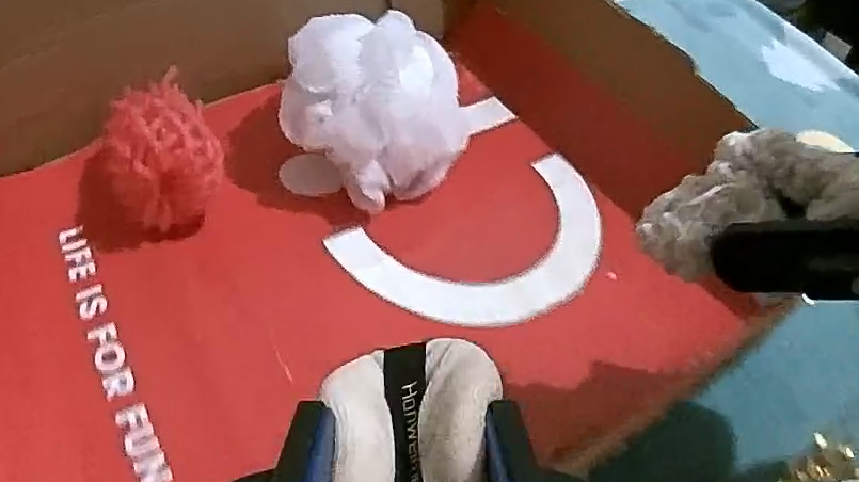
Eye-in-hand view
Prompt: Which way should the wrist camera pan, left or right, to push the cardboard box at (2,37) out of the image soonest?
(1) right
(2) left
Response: (1)

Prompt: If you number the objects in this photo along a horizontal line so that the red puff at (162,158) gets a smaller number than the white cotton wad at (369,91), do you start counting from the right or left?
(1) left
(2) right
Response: (1)

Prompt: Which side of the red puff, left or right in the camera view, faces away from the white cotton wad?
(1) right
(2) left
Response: (2)

